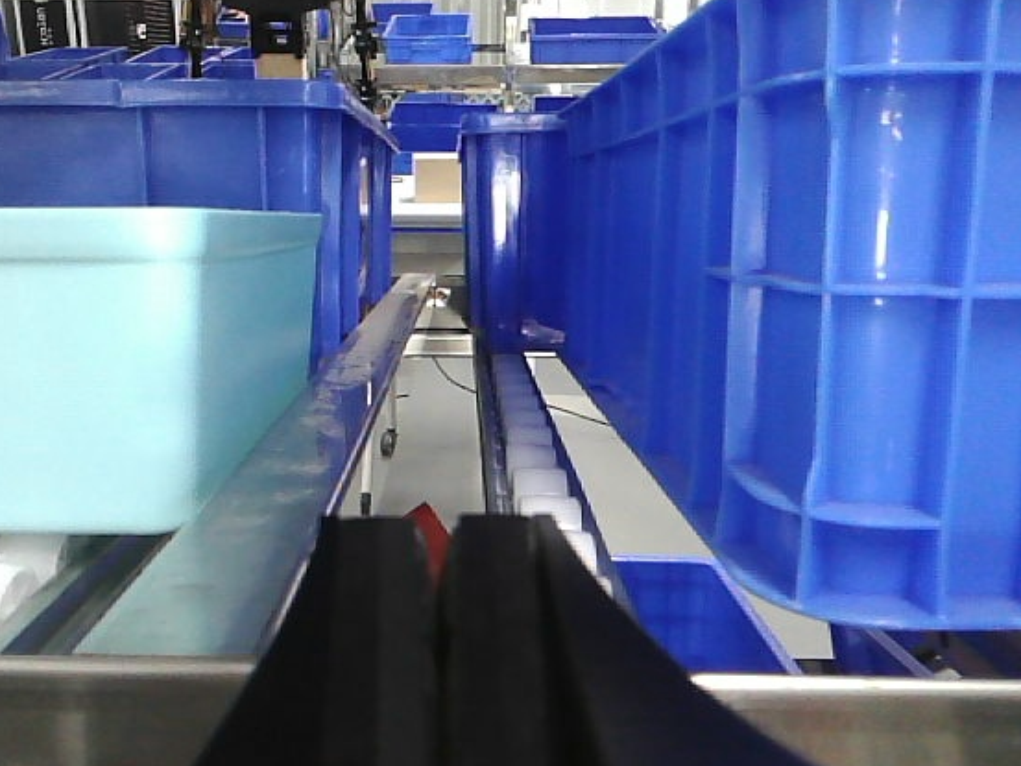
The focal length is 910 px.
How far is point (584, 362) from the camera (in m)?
0.604
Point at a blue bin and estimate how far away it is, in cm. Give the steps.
Position in the image: (512, 154)
Edge pixels: (512, 115), (521, 349)
Size in the image = sqrt((521 - 512)^2 + (349 - 115)^2) = 234 px
Physical size: about 17.7 cm
Distance from the camera = focal length * physical size / size in the image = 910 * 17.7 / 234 = 68.8 cm
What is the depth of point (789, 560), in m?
0.242
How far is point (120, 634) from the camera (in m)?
0.230
